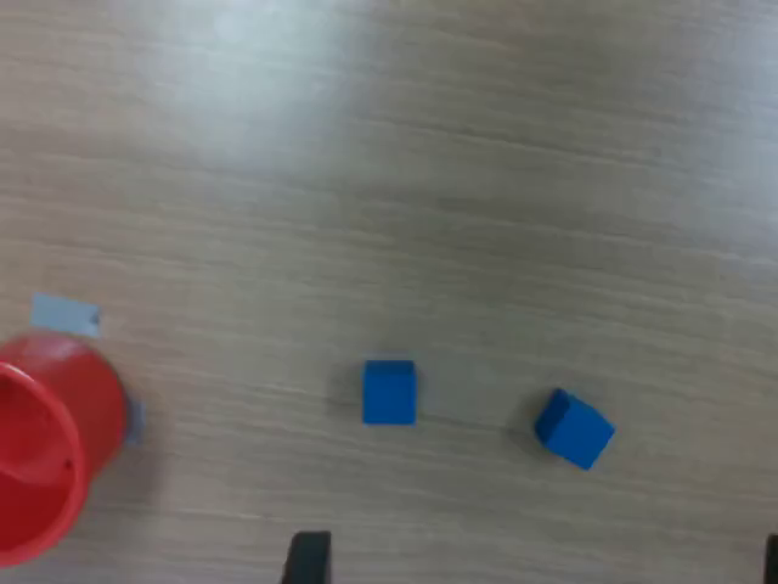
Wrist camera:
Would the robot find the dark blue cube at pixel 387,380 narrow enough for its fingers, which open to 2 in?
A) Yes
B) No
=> A) Yes
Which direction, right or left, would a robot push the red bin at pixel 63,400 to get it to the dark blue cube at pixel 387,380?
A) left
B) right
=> B) right
